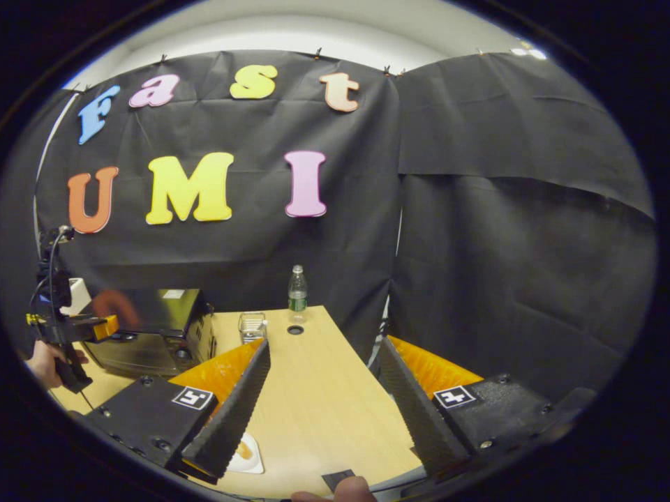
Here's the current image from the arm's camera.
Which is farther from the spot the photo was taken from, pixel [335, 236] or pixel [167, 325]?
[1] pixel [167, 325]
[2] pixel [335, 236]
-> [2] pixel [335, 236]
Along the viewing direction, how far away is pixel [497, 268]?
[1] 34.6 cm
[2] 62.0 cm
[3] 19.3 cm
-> [2] 62.0 cm
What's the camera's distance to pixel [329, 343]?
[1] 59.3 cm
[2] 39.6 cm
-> [1] 59.3 cm
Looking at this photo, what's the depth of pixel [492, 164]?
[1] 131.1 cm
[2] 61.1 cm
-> [2] 61.1 cm
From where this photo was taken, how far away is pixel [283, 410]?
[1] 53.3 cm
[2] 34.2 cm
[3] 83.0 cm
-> [2] 34.2 cm
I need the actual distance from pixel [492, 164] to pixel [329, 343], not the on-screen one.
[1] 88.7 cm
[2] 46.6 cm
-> [1] 88.7 cm
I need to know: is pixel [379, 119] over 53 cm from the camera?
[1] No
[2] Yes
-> [2] Yes
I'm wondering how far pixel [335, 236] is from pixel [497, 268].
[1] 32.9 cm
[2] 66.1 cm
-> [2] 66.1 cm
